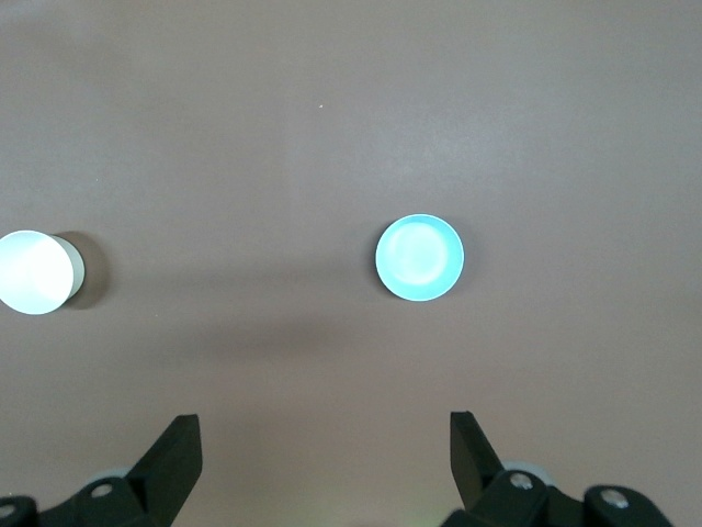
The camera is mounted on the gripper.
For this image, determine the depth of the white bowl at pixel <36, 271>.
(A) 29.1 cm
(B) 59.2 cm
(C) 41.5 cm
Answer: (B) 59.2 cm
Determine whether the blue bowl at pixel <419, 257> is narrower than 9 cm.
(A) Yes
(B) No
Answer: (B) No
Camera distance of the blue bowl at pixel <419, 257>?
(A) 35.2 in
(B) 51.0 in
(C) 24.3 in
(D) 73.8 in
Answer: (C) 24.3 in
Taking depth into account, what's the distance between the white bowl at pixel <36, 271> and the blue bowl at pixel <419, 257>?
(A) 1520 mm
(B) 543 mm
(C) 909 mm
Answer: (B) 543 mm
